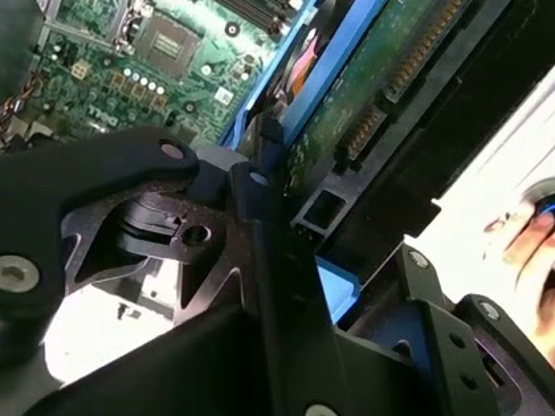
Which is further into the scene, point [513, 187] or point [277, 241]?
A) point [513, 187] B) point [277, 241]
A

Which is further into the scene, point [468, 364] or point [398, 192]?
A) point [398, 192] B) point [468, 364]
A

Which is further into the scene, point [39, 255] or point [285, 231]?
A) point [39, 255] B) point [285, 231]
B

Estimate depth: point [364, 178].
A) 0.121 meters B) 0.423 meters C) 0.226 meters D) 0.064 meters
A

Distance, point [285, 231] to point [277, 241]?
0.005 meters

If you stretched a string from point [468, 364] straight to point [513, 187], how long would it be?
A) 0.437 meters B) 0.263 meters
A

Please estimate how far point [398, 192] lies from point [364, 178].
0.009 meters

